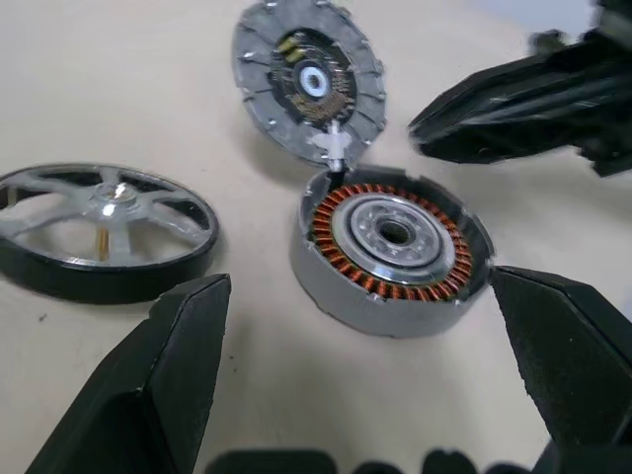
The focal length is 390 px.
Input: What's the camera's distance to the point at (308, 84)? Measure in millimeters. Reply in plain English.
Output: 192 millimetres, roughly.
Input: Depth to the spoked rotor at (106, 228), please. Measure in millimeters. Reply in plain English.
Output: Roughly 144 millimetres.
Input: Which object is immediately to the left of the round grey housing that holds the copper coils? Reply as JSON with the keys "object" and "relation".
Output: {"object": "black-rimmed wheel with silver spokes", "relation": "left of the grey housing"}
Input: How far from the camera would you say the surface at (512, 274) is? Measure in millimeters. Reply in plain English.
Output: Around 91 millimetres.
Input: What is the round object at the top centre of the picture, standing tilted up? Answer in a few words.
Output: A grey disc with a circuit board
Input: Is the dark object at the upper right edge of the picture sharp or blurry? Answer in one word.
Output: Blurry
